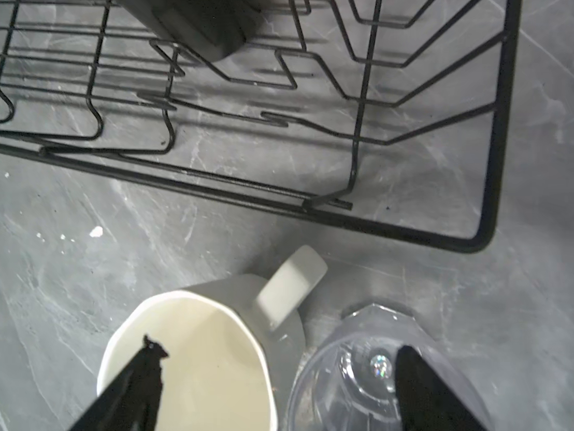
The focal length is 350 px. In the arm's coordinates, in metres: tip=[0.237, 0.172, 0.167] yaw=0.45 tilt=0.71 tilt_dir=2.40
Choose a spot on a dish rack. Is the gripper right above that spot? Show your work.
Dish rack: at (13, 66)
Where the gripper would land: (339, 284)
Gap right in the image ≈ -0.314 m
Gap up in the image ≈ 0.189 m
Image right, in the arm's axes = (cos(yaw), sin(yaw)) = (cos(0.45), sin(0.45)) = (0.900, 0.435)
Image up, in the arm's axes = (-sin(yaw), cos(yaw)) = (-0.435, 0.900)
Move = gap right × image right + gap up × image up = -0.314 × (0.900, 0.435) + 0.189 × (-0.435, 0.900) = (-0.365, 0.034) m
New position = tip + move = (0.237, 0.172) + (-0.365, 0.034) = (-0.128, 0.206) m
Distance to move = √((-0.365)² + 0.034²) = 0.367 m
Lined up (within 0.02 m)? 0.367 ≥ 0.02, so no
